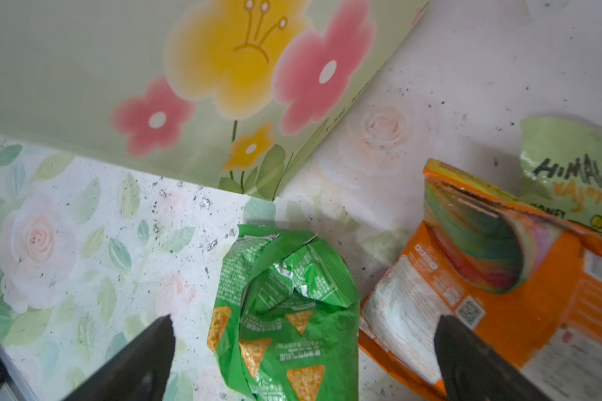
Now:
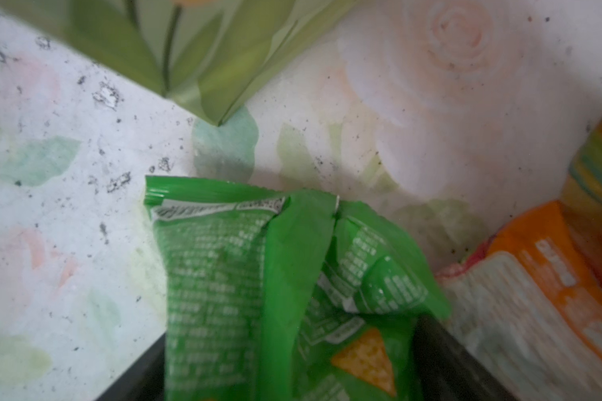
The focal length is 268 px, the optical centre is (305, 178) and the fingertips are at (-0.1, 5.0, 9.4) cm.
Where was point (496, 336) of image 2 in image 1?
[402, 304]
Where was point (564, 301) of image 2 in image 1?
[432, 279]
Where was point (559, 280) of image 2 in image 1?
[429, 266]
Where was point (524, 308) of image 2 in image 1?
[412, 285]
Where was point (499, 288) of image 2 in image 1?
[401, 275]
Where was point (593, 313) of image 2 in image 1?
[448, 283]
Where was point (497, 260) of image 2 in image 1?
[400, 260]
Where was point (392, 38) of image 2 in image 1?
[342, 140]
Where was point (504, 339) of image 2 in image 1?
[405, 305]
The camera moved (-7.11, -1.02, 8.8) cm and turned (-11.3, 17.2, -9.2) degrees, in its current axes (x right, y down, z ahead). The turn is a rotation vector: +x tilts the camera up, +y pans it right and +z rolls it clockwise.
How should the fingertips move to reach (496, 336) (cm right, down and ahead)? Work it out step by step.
In image 1: (402, 304)
Lens distortion: small
Corrected for the turn = (402, 304) rotated by (11.3, -17.2, 9.2) degrees = (300, 246)
Disparity in x = 300 - 496 = -196 px
Pixels from centre = 300 - 305 = -5 px
Depth = (focal length * move right - pixels from centre * move ahead) / disparity = (268 * (-7.11) - (-5) * 8.8) / (-196) = (-1905.48 - (-44)) / (-196) = -1861.48 / (-196) = 9.5 cm
Right of the camera ~ 6.8 cm
Down from the camera ~ 5.2 cm
Offset = (right, down, depth) - fingertips = (6.8, 5.2, 9.5) - (-0.1, 5.0, 9.4) = (6.9, 0.2, 0.1) cm
Is that point where the fingertips would close? no
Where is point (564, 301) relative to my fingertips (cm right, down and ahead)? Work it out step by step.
In image 1: (432, 279)
Lens distortion: small
Corrected for the turn = (432, 279) rotated by (11.3, -17.2, 9.2) degrees = (328, 227)
Disparity in x = 328 - 564 = -236 px
Pixels from centre = 328 - 305 = 23 px
Depth = (focal length * move right - pixels from centre * move ahead) / disparity = (268 * (-7.11) - 23 * 8.8) / (-236) = (-1905.48 - 202.4) / (-236) = -2107.88 / (-236) = 8.9 cm
Right of the camera ~ 8.7 cm
Down from the camera ~ 3.8 cm
Offset = (right, down, depth) - fingertips = (8.7, 3.8, 8.9) - (-0.1, 5.0, 9.4) = (8.8, -1.2, -0.5) cm
Is that point where the fingertips would close? no
